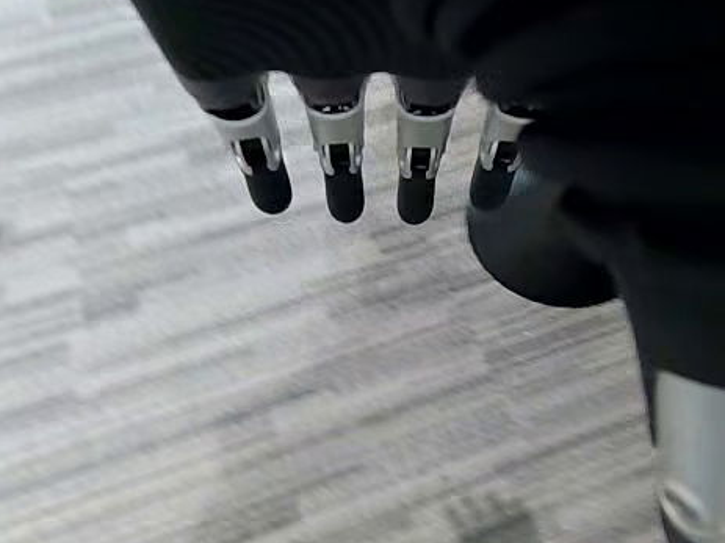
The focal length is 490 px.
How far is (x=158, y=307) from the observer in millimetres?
654

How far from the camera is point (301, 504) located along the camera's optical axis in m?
0.521

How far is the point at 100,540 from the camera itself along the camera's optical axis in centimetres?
52.3

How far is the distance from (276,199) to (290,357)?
0.437 meters

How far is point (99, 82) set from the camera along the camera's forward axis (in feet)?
2.849

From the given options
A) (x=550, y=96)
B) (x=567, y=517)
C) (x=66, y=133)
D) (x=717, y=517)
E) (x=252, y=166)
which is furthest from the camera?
(x=66, y=133)

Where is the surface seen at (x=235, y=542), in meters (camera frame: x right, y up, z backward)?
(-0.136, -0.289, -0.509)

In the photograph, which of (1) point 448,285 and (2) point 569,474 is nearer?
(2) point 569,474

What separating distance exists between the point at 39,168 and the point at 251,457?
54.9cm

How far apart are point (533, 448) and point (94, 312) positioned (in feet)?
1.871

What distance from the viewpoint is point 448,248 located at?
669 millimetres

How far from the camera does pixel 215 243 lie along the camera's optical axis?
27.42 inches

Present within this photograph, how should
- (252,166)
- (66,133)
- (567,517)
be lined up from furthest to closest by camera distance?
(66,133) > (567,517) > (252,166)

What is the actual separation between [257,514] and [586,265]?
0.490 meters

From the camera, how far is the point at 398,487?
20.49 inches

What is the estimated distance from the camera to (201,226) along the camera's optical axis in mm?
713

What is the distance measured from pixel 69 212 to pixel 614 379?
764mm

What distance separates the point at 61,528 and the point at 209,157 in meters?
0.514

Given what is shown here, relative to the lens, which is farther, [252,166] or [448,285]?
[448,285]

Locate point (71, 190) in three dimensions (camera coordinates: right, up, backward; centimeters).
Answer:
(-41.3, 11.2, -76.0)

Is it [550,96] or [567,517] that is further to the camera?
[567,517]

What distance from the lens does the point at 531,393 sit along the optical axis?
557mm

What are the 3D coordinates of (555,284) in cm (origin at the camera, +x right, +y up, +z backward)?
(24.8, -1.6, -61.1)
